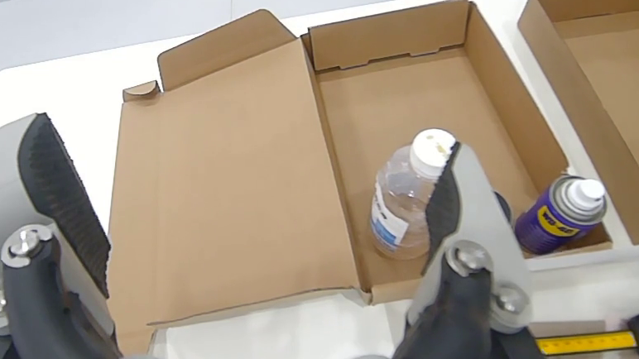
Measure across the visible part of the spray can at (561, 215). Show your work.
Real size ≈ 4.6 cm
Opposite edges: (541, 195), (583, 236)
Size in the image = √((583 - 541)² + (236 - 195)²) = 59 px
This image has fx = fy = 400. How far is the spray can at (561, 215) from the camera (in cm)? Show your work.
Depth = focal length · real size / size in the image = 400 · 4.6 / 59 = 31.2 cm
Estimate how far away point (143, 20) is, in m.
1.950
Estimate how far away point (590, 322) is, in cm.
34.5
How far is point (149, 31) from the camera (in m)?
1.903
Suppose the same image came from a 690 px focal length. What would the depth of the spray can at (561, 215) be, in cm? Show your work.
Depth = focal length · real size / size in the image = 690 · 4.6 / 59 = 53.8 cm
